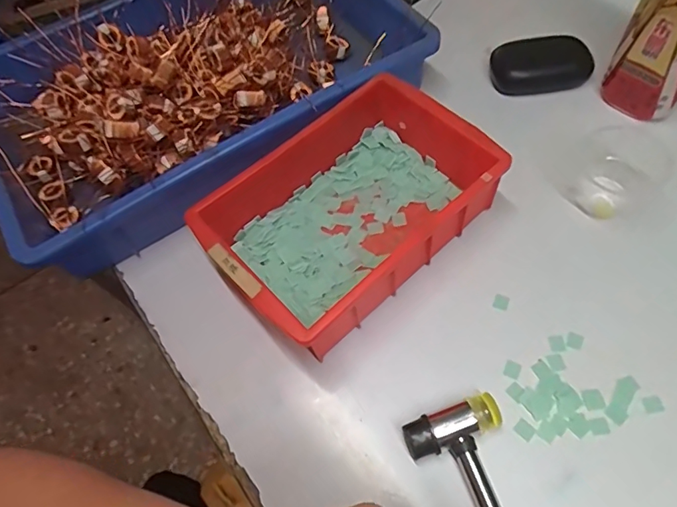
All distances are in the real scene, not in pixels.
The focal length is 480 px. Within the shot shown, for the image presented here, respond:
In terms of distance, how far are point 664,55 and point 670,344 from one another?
21.9 centimetres

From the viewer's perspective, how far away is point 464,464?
0.923 feet

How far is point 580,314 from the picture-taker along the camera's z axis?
333mm

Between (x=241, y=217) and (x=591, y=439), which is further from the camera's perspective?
(x=241, y=217)

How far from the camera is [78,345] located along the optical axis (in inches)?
42.86

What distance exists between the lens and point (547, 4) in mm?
519

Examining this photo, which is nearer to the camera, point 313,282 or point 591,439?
point 591,439

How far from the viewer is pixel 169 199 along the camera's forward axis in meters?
0.349

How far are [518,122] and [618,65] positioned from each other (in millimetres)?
89

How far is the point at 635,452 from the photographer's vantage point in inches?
11.23

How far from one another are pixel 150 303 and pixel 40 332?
0.896 m

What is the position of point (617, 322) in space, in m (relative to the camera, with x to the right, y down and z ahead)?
(0.198, 0.049, 0.327)

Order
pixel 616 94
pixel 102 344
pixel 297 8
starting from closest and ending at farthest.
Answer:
1. pixel 616 94
2. pixel 297 8
3. pixel 102 344

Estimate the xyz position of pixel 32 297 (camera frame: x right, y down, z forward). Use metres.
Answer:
(-0.696, 0.101, 1.128)

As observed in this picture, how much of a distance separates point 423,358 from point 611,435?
12.6 cm

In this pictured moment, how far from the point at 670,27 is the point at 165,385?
1047 mm

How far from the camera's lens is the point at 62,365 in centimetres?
107.4

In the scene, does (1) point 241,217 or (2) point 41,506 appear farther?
(1) point 241,217

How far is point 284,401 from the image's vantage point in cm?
32.9

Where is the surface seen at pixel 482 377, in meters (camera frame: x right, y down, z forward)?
(0.098, 0.084, 0.318)

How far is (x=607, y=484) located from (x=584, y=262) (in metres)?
0.154

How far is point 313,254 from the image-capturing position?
36.8 cm

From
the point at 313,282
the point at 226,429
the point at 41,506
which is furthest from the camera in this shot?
the point at 313,282
